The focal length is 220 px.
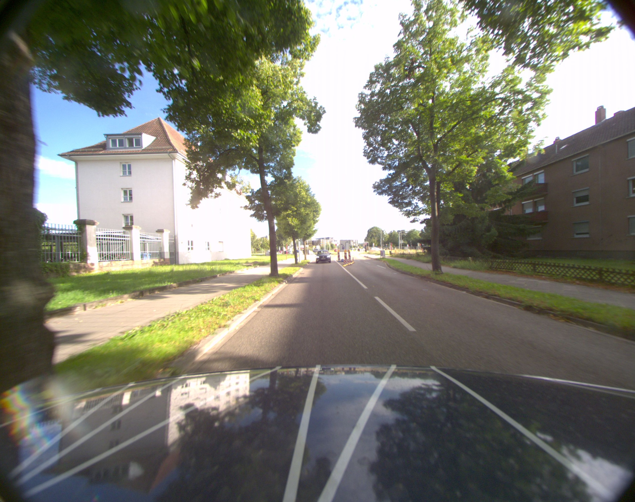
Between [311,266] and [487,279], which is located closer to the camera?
[487,279]

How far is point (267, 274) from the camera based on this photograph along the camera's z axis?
15.1m

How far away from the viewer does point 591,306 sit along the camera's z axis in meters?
6.05

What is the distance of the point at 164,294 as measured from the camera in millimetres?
8546

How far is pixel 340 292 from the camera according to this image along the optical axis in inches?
360

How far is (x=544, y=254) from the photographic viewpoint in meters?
22.5

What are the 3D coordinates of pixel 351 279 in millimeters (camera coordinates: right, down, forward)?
(1860, 1474, 12722)

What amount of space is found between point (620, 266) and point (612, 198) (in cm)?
691

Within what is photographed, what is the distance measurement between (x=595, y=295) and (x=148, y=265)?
86.5 ft

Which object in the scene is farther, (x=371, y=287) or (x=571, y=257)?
(x=571, y=257)

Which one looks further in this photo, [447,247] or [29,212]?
[447,247]

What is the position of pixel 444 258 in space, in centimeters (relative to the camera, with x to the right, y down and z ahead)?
(1180, 45, 2092)

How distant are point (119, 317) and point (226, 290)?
3893 millimetres

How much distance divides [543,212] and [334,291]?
30813 mm

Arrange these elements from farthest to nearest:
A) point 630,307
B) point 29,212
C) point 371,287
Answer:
point 29,212
point 371,287
point 630,307

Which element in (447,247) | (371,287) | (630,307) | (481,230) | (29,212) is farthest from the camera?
(447,247)

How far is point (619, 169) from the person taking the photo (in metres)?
16.5

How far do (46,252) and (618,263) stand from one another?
37.9m

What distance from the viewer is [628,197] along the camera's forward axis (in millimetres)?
16223

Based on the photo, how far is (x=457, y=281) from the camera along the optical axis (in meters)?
10.0

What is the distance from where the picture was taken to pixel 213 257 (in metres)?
30.4

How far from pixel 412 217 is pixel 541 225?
1989 centimetres

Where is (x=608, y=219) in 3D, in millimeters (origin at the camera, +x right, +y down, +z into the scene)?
(22503, -2608, 17337)
